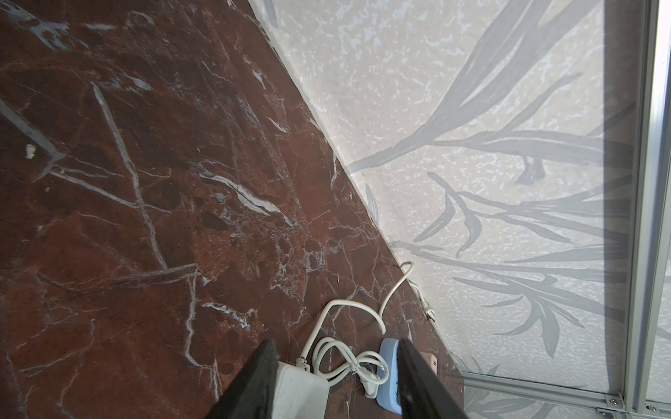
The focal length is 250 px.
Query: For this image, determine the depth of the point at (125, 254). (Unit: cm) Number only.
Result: 18.6
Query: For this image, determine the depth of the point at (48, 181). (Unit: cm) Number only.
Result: 16.2
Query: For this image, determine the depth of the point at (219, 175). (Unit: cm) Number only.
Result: 25.7
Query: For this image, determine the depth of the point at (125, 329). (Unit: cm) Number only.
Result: 17.8
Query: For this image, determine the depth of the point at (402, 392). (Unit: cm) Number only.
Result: 8.6
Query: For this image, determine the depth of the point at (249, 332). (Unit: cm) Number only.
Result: 25.2
